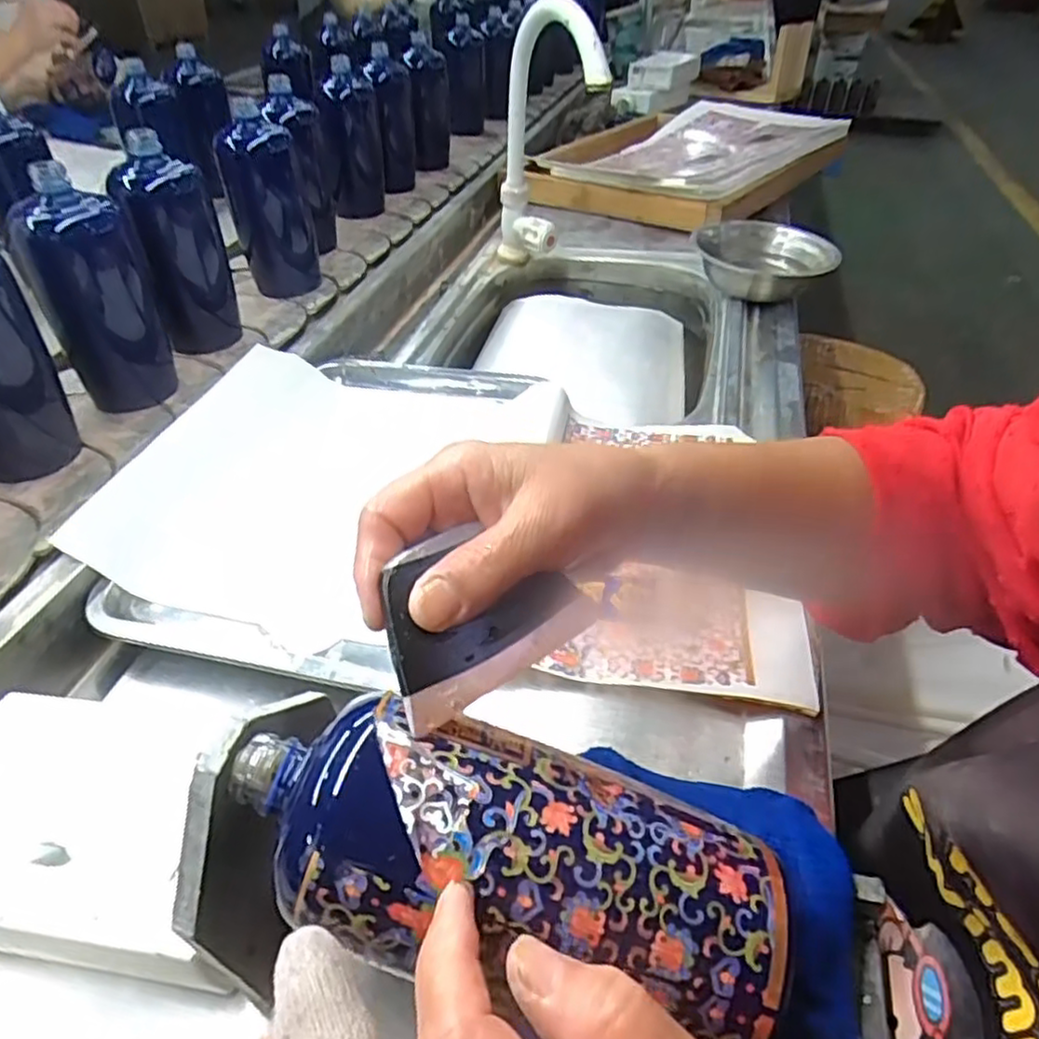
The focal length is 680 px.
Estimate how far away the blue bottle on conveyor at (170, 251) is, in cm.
66.1
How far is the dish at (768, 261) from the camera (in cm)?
81.3
